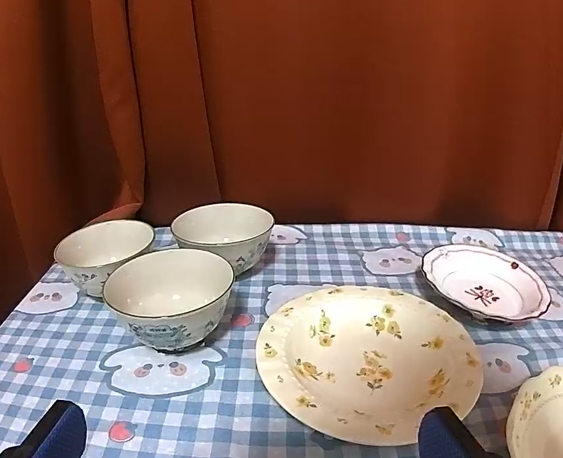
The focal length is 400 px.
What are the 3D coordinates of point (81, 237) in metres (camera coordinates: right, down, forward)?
(-0.256, 0.004, 0.472)

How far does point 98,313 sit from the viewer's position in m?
0.43

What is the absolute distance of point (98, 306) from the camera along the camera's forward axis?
443 mm

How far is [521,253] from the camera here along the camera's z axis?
0.59m

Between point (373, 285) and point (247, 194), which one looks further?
point (247, 194)

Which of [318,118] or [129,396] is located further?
[318,118]

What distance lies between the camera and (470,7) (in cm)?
48.6

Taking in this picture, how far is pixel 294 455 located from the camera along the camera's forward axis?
27.1cm

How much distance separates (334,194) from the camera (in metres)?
0.64

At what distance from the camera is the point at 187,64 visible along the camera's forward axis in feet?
1.68

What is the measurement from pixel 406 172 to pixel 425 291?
21.5 cm

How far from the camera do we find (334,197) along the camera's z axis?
2.090ft

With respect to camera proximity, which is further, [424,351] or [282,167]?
[282,167]

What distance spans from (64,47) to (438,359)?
0.67m

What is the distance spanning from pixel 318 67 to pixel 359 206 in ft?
0.76

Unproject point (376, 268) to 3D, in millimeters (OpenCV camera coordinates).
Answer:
(130, 51, 534)

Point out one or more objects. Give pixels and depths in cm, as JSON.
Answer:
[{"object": "red motif", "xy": [487, 284], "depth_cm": 48.7}]

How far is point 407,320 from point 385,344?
0.115 feet
